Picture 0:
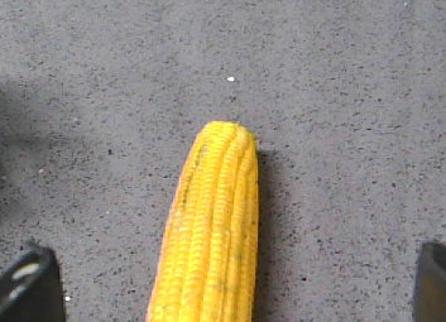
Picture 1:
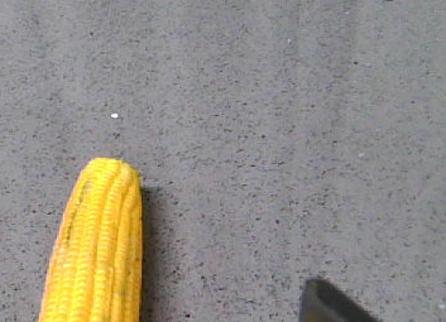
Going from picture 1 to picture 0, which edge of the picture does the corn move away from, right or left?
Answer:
left
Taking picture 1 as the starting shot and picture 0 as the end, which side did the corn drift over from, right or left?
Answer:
left
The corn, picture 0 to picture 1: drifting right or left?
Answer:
left
